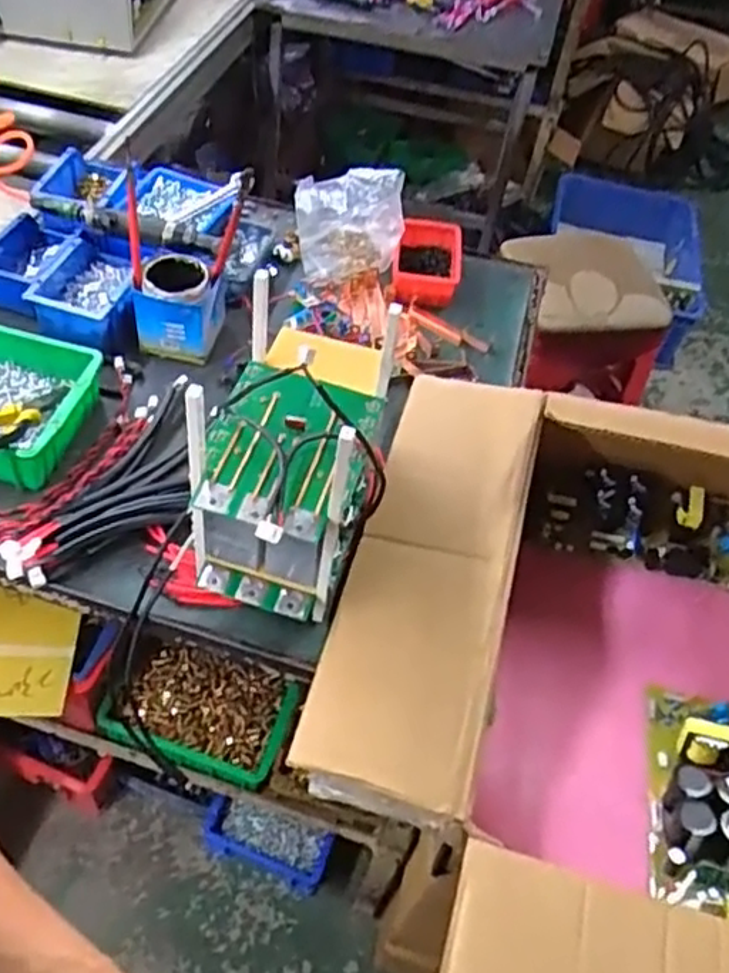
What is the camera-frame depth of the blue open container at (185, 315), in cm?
108.7
